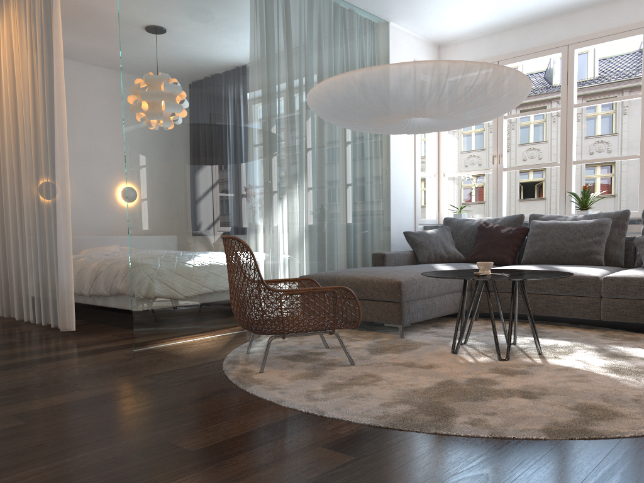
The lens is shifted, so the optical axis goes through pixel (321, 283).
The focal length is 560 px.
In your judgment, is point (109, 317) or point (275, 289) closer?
point (275, 289)

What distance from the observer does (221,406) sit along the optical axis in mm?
2323

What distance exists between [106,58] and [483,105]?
15.7 feet

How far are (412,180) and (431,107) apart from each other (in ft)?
8.41

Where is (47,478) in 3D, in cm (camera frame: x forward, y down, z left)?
(164, 58, 81)

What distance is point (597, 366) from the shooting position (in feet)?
9.38

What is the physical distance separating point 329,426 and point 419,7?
14.5 feet

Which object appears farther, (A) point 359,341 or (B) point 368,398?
(A) point 359,341

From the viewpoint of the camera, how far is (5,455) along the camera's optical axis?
1.83 meters

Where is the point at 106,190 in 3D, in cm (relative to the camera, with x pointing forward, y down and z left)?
(679, -114, 263)

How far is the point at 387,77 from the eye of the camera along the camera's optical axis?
10.2 feet

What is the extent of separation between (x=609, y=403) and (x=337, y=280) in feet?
7.12

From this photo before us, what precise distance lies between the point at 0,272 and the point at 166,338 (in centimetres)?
220

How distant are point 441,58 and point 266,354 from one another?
15.2 ft

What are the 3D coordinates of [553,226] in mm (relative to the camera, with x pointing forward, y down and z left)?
(4723, -481, -1963)

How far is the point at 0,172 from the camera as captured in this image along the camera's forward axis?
4.76 m

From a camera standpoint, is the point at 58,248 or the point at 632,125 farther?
the point at 632,125

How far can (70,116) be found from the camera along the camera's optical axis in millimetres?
6430

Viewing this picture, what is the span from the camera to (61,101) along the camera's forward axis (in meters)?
3.95

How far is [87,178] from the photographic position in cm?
660

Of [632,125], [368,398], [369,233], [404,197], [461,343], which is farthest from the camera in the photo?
[632,125]

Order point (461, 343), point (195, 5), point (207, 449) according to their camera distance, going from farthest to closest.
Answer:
1. point (195, 5)
2. point (461, 343)
3. point (207, 449)

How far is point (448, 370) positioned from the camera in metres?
2.84
